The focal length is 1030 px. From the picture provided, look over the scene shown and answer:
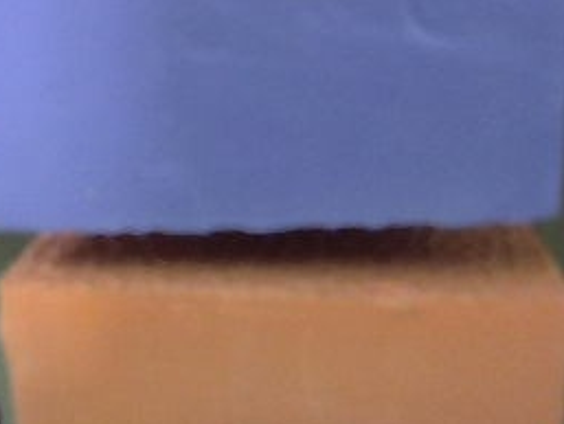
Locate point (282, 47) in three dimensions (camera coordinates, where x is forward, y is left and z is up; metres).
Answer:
(0.088, 0.000, 0.014)

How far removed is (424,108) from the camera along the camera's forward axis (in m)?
0.09

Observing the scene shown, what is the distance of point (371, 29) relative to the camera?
0.287 ft

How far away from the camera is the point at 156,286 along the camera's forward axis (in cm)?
10.0

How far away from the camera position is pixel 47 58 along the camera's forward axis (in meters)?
0.09

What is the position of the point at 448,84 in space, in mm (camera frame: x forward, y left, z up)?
(89, -14, 11)

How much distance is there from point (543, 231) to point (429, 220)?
0.231ft

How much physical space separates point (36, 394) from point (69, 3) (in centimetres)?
4.0

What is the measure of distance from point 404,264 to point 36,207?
0.04 m

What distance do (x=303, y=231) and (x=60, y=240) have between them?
26 millimetres

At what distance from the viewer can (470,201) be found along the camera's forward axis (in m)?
0.09

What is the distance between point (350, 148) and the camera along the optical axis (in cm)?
9.1

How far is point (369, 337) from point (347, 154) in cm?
2.0

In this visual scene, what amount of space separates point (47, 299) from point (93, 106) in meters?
0.02

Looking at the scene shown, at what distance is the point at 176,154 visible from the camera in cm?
9.2

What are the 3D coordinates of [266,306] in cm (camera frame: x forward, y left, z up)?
(10.0, 0.2, -0.9)

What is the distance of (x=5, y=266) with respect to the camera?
16.4 centimetres

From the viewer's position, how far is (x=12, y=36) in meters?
0.09
